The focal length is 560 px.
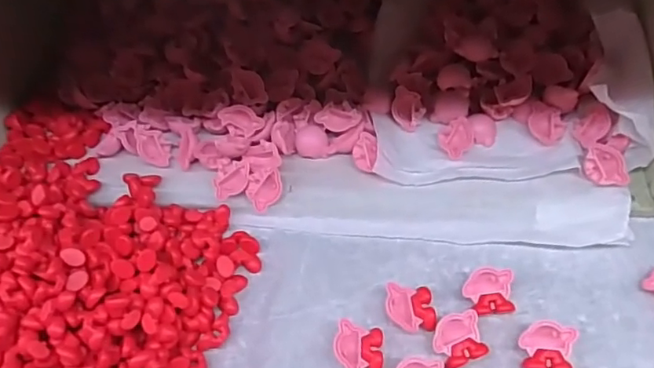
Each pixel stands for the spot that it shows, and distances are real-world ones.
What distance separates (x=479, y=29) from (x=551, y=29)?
71 mm

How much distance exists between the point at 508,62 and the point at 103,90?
0.361 meters

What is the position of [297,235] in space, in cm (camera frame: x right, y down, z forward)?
(-2.4, 4.2, 45.3)

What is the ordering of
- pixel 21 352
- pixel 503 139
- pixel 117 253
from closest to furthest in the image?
1. pixel 21 352
2. pixel 117 253
3. pixel 503 139

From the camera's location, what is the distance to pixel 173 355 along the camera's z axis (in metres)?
0.386

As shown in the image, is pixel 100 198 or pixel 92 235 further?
pixel 100 198

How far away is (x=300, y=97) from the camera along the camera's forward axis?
0.489m

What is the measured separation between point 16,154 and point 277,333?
11.33 inches

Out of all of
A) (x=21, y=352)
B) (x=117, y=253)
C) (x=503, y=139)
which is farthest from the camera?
(x=503, y=139)

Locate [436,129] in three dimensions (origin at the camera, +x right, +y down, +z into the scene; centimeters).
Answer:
(9.3, -4.7, 47.3)

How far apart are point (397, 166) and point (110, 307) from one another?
0.240 metres

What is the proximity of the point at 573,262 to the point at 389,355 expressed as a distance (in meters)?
0.158

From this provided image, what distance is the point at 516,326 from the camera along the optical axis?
398mm

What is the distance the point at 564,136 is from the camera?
0.452m

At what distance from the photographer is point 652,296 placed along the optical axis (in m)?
0.398

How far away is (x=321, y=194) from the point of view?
461 mm

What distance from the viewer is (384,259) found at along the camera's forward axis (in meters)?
0.433

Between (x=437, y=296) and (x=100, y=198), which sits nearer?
(x=437, y=296)

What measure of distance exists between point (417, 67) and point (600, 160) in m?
0.168

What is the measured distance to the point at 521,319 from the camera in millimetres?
400

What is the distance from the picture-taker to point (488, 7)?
52.6 centimetres

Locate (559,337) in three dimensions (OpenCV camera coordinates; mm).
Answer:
(157, 104, 376)

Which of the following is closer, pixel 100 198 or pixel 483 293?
pixel 483 293
